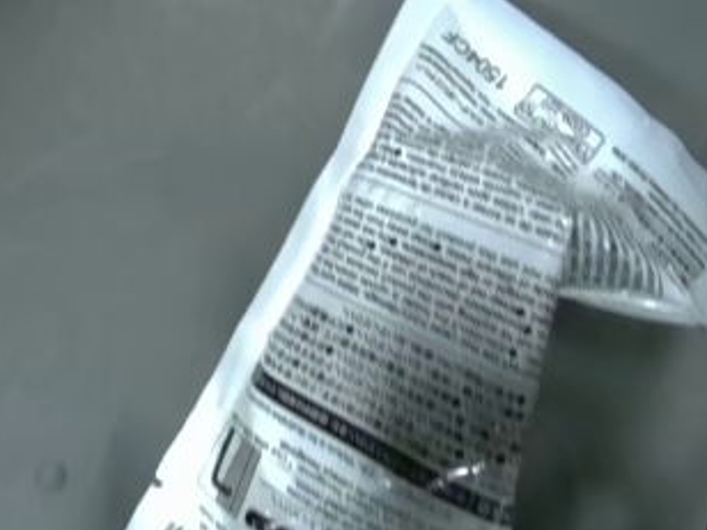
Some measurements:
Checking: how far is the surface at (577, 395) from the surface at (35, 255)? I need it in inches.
approx. 4.3 inches
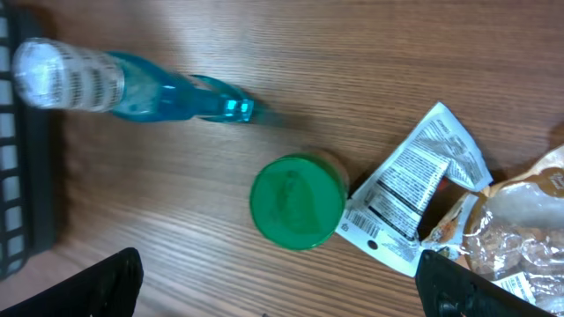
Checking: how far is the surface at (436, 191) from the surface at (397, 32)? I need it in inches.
approx. 5.4 inches
